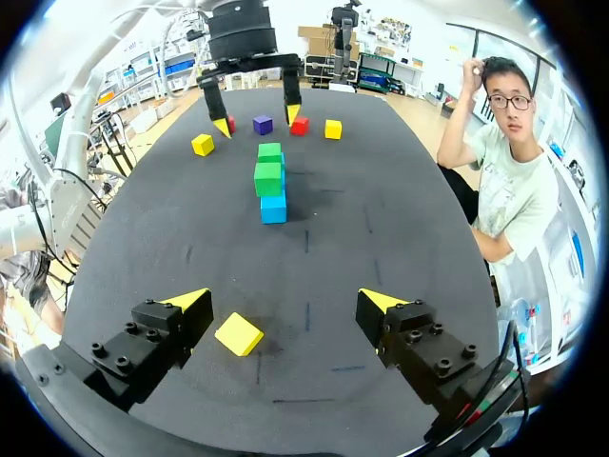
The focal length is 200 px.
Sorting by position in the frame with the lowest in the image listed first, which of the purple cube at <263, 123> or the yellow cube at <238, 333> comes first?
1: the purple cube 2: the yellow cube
2
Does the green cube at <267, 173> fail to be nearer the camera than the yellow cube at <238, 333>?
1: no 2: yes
2
